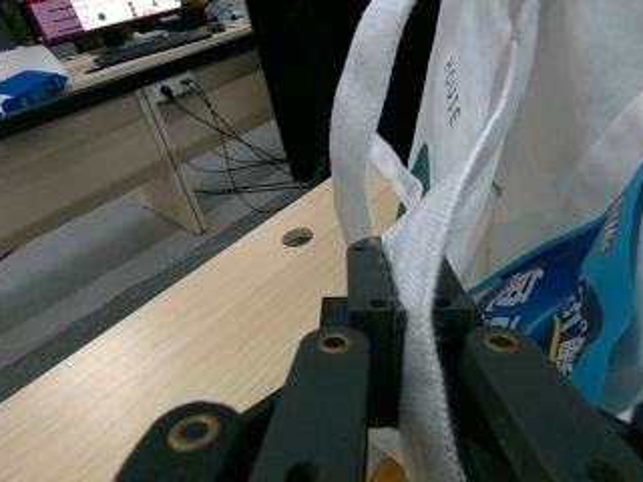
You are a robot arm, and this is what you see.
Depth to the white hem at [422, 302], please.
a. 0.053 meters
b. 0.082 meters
b
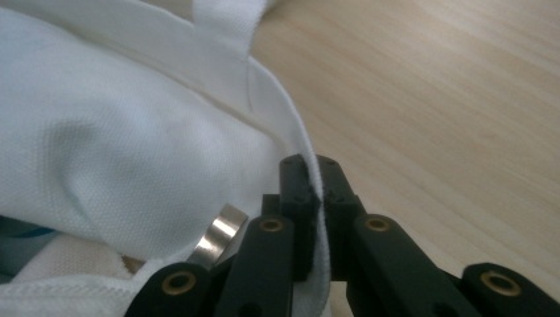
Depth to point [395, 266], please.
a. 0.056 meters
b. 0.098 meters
a
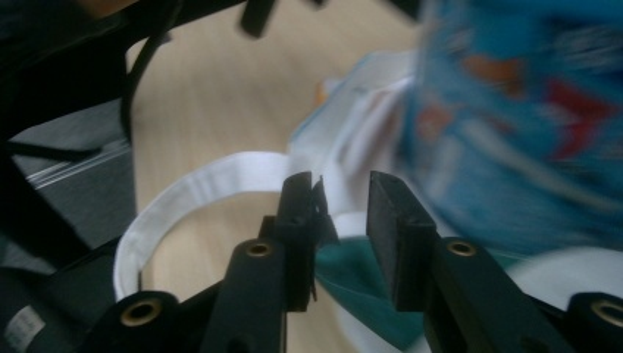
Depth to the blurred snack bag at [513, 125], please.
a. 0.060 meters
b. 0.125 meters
b
